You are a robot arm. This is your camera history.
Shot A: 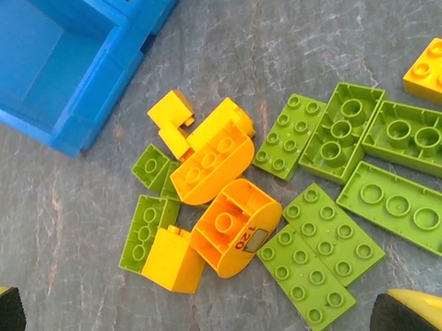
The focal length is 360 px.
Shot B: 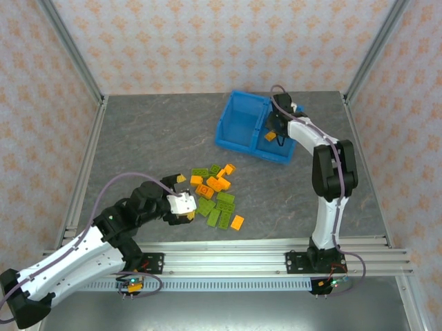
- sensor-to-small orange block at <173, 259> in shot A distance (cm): 26.1
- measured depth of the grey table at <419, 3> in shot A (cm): 27.2
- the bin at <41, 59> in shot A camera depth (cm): 51.8
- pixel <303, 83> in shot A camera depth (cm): 29.6
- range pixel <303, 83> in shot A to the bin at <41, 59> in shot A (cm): 40.9
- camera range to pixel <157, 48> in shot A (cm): 40.6
